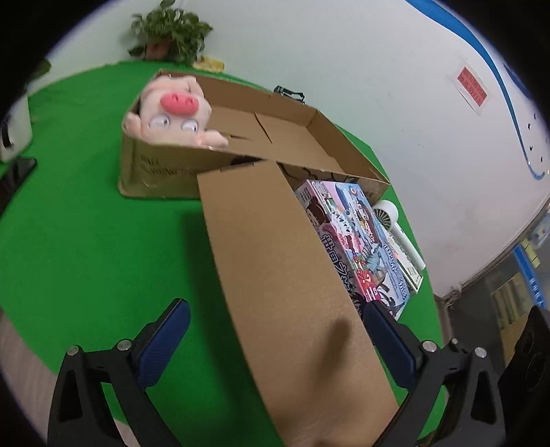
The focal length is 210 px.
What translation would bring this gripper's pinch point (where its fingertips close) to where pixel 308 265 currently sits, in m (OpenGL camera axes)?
(0.021, 0.015, -0.002)

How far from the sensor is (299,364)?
3.87 inches

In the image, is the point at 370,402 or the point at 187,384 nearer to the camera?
the point at 370,402

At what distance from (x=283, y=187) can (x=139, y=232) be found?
0.457ft

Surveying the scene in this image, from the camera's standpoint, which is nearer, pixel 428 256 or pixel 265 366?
pixel 265 366

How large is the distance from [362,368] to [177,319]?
0.105 metres

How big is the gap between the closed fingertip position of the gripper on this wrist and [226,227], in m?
0.056

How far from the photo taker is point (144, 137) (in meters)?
0.147

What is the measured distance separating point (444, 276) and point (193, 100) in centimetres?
212.0

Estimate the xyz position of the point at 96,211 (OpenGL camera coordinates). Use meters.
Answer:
(-0.182, 0.024, -0.153)

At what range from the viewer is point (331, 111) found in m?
0.924

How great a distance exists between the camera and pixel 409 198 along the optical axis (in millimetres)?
1121

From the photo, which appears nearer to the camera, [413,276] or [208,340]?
[208,340]

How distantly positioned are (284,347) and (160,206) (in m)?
0.181

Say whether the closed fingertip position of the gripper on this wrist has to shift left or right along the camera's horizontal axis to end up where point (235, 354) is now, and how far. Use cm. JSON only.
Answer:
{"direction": "left", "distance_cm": 3.2}

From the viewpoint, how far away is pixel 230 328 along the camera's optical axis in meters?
0.155

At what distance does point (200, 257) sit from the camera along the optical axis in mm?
183

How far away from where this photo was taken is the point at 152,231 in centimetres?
17.4

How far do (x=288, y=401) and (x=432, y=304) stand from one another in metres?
0.372

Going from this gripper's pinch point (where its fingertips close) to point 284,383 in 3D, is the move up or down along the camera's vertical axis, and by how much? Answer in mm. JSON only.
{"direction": "down", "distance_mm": 44}

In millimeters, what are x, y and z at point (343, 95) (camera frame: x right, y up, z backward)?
(337, 707, -853)

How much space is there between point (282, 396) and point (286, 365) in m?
0.018

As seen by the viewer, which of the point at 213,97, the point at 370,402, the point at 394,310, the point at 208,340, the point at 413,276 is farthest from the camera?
the point at 213,97

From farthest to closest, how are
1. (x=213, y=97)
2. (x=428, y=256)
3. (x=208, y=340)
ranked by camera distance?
1. (x=428, y=256)
2. (x=213, y=97)
3. (x=208, y=340)

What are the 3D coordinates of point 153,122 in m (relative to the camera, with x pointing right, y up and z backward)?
(-0.112, 0.103, -0.147)

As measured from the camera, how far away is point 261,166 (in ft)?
0.609

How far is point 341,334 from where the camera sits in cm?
10.8
